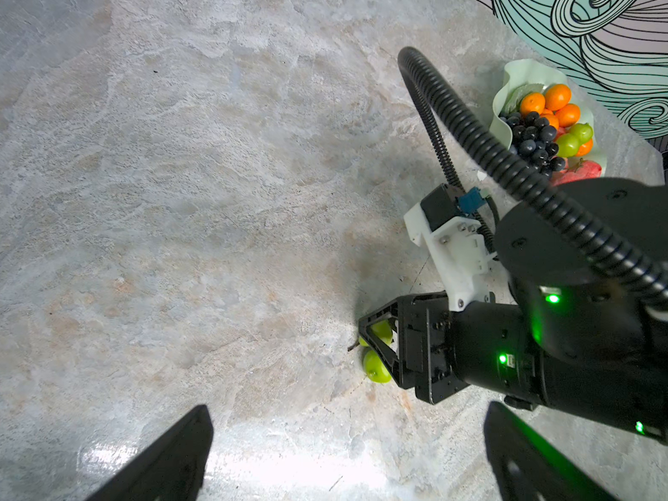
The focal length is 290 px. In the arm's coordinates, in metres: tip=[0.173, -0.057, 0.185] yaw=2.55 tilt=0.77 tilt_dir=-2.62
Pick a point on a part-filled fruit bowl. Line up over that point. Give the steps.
Part-filled fruit bowl: pixel (544, 124)
Where the gripper would land: (268, 355)
Offset right in the picture ≈ 0.328 m
Offset up in the picture ≈ 0.259 m
Picture right, in the arm's axes = (cos(yaw), sin(yaw)) = (cos(2.55), sin(2.55)) = (-0.830, 0.558)
Picture up, in the arm's axes = (-sin(yaw), cos(yaw)) = (-0.558, -0.830)
Move = offset right × picture right + offset up × picture up = 0.328 × (-0.830, 0.558) + 0.259 × (-0.558, -0.830) = (-0.417, -0.032) m
Goal = tip + move = (0.173, -0.057) + (-0.417, -0.032) = (-0.244, -0.089) m
Length of the move = √((-0.417)² + (-0.032)²) = 0.418 m
Lined up already (within 0.02 m)? 0.418 ≥ 0.02, so no
